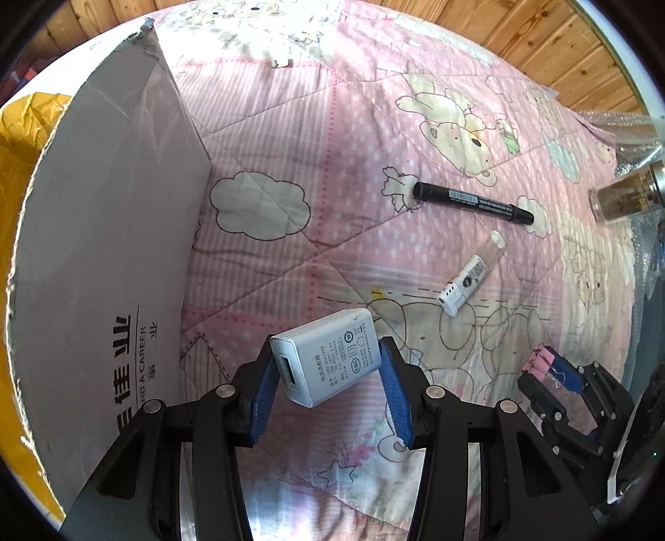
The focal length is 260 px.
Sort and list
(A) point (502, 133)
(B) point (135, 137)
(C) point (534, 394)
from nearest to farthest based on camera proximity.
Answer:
1. (B) point (135, 137)
2. (C) point (534, 394)
3. (A) point (502, 133)

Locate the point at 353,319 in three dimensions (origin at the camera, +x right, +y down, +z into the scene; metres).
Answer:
(0.010, 0.018, 0.106)

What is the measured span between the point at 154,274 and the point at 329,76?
20.5cm

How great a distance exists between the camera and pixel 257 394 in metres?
0.077

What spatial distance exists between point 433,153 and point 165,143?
18.9 cm

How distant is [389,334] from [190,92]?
9.93 inches

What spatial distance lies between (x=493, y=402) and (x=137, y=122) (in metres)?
0.284

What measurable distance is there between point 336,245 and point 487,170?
6.49 inches

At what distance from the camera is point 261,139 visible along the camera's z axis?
16.0 cm

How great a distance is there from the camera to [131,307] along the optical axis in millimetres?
78

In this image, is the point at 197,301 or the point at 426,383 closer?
the point at 426,383

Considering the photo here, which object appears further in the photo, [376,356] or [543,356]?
[543,356]

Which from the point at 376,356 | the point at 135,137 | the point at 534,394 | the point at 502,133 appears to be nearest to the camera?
the point at 135,137

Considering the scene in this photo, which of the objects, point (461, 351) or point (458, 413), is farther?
point (461, 351)

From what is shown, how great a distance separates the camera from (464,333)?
0.168m

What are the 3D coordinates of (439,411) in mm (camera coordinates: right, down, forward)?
(34, 42, 67)

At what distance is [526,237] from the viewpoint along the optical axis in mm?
189

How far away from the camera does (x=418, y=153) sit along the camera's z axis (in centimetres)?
17.7

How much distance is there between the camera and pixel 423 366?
0.528ft

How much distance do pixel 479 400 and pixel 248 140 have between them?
0.268 meters

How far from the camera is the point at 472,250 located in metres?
0.176

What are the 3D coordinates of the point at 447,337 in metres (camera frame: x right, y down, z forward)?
(0.085, 0.044, 0.165)

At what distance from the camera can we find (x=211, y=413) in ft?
0.212
